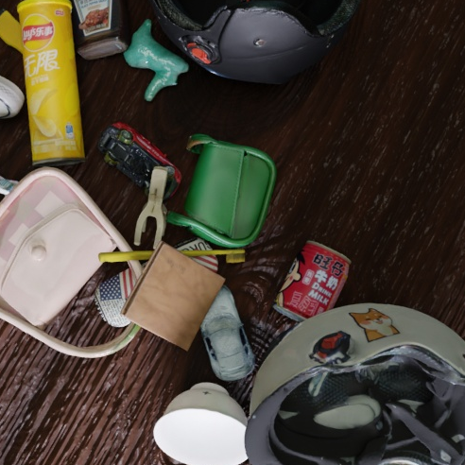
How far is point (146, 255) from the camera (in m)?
1.044
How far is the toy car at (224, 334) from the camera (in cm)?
107.4
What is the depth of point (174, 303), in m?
1.025
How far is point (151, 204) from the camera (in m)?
1.059
